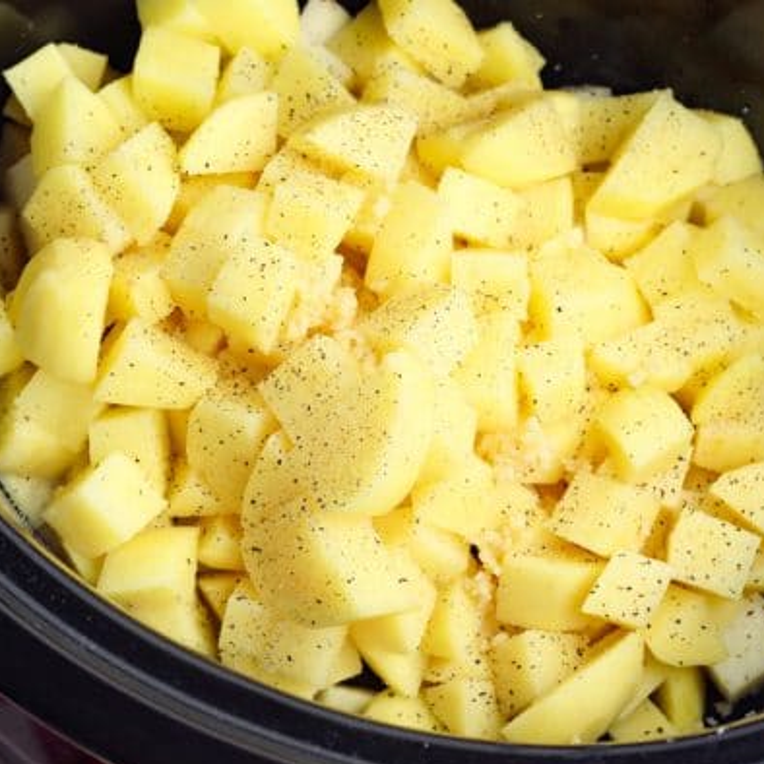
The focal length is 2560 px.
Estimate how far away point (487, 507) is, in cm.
57.4
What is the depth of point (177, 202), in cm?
60.2
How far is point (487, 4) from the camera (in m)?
0.664
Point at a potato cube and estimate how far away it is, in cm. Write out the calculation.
Position in the image: (326, 567)
Edge pixels: (245, 541), (417, 596)
Apparent size = √((417 - 245)² + (596 - 541)²) = 181 px
True size ≈ 3.8 cm
Distance = focal length · true size / apparent size = 2560 · 3.8 / 181 = 53.7 cm
